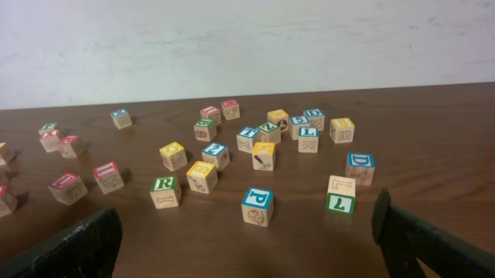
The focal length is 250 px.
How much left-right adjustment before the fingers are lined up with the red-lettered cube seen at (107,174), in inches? My estimate is 7.7in to the left.
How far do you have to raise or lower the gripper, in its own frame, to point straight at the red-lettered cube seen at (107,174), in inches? It's 4.8in down in the gripper's frame.
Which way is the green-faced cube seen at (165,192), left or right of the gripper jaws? It's left for the green-faced cube seen at (165,192).
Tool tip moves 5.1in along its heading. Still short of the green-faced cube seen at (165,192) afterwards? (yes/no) Yes
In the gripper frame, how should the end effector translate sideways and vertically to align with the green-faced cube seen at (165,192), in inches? It's 4.0in to the left and 4.8in down.
